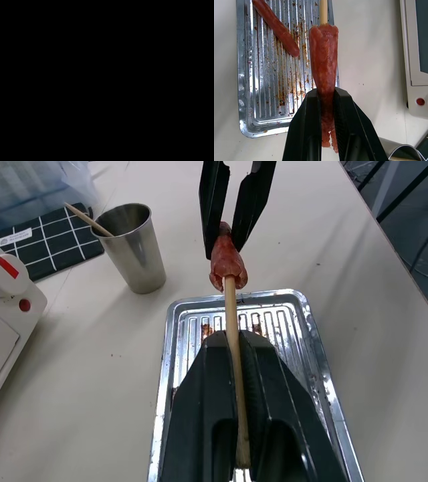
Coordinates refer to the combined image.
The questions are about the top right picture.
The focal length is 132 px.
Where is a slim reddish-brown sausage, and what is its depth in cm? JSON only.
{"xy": [323, 63], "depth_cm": 8.2}
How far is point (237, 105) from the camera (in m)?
0.17
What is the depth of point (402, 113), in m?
0.27
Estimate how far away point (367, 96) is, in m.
0.24
